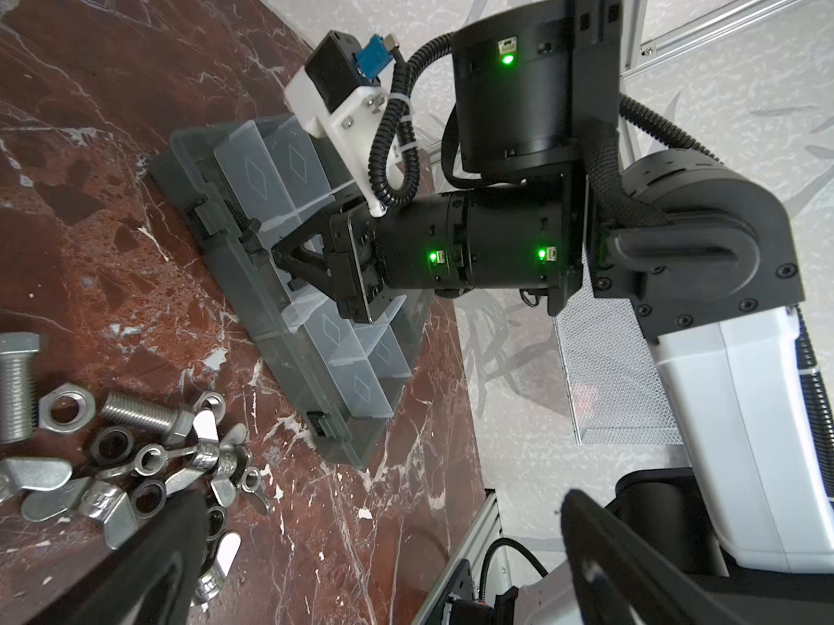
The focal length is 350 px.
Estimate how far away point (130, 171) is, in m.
0.248
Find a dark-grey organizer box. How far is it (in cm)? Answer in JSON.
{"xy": [185, 170], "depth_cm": 23.7}
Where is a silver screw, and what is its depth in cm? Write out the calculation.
Position in the image: (11, 348)
Opposite edges: (5, 333), (5, 443)
Apparent size = 443 - 333 = 110 px
Actual size: about 5.0 cm
Distance from the camera = focal length * actual size / apparent size = 350 * 5.0 / 110 = 15.9 cm
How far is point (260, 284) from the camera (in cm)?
27.0
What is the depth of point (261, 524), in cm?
28.9
